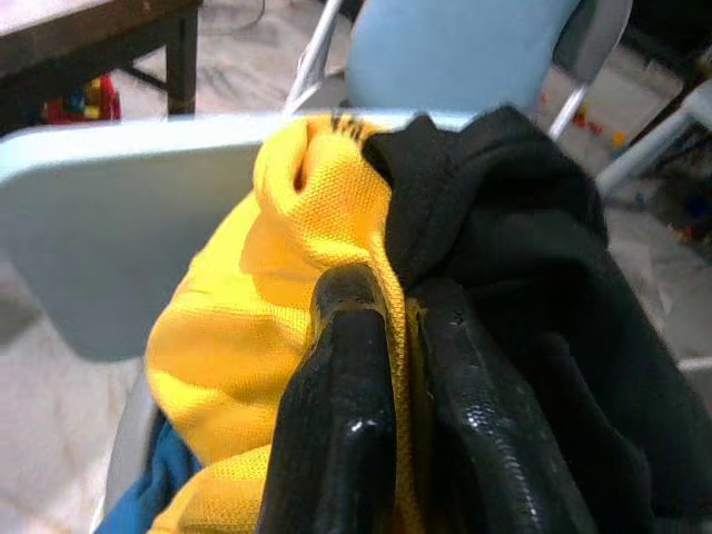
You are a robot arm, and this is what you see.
Does point [330, 309] sit beyond the 200 millimeters mark from the camera? (yes/no)
No.
Does point [318, 66] sit beyond the 600 millimeters mark from the camera? (yes/no)
Yes.
Does point [594, 236] sit beyond the 50 millimeters mark from the camera? (yes/no)
Yes.
Does point [279, 159] sit beyond the 60 millimeters mark from the camera? (yes/no)
Yes.
Does point [180, 88] sit beyond the 1000 millimeters mark from the camera? (yes/no)
No.
Does point [572, 269] sit beyond the 130 millimeters mark from the camera? (yes/no)
No.
